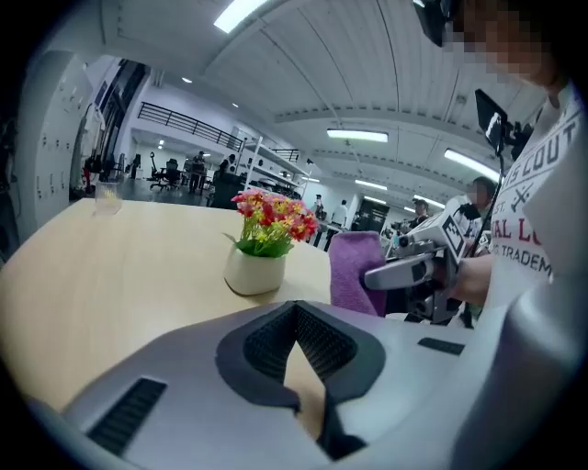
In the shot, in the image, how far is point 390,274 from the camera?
0.135 meters

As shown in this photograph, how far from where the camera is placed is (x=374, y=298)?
0.140m

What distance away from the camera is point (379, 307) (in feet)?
0.443

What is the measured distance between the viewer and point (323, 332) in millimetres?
71

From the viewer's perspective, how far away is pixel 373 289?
0.466 feet

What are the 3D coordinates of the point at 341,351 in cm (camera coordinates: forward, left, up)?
(5.6, -2.4, -5.9)

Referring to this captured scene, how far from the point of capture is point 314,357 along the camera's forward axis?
0.249ft

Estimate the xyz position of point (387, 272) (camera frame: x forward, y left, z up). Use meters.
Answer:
(0.137, -0.104, -0.042)

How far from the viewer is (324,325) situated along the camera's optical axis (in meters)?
0.071

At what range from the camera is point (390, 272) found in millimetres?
136
